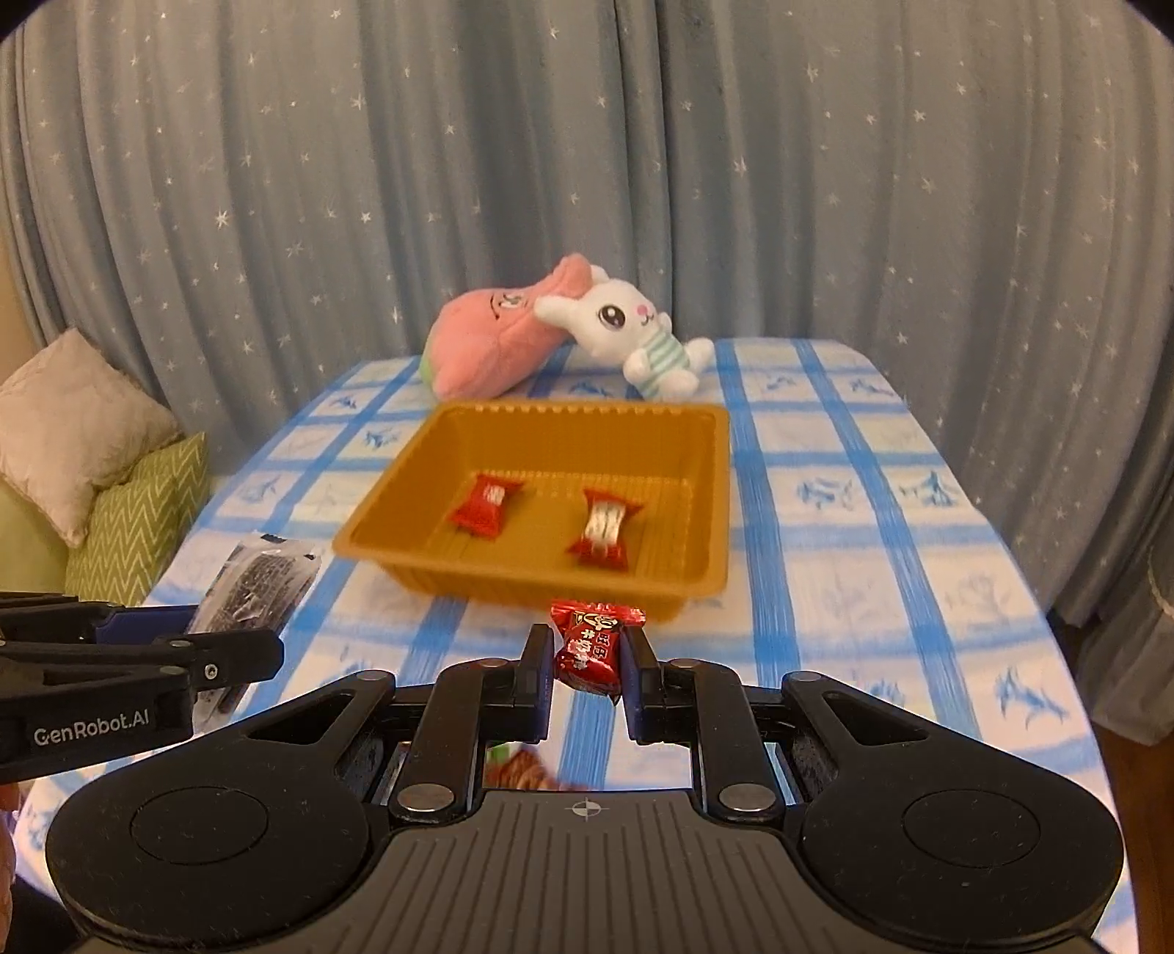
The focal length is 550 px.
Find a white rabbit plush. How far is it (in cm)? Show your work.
Location: (613, 323)
Edges: (577, 298), (699, 384)
Span in pixels = sqrt((699 - 577)^2 + (384 - 298)^2) = 149 px
Real span ≈ 15.8 cm
Depth = focal length * real span / span in pixels = 550 * 15.8 / 149 = 58.3 cm
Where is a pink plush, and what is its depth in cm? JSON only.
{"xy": [486, 343], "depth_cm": 59.1}
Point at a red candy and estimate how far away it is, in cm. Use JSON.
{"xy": [478, 514], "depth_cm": 45.9}
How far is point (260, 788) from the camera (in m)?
0.05
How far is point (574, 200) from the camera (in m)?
0.67
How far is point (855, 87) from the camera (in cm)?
54.8
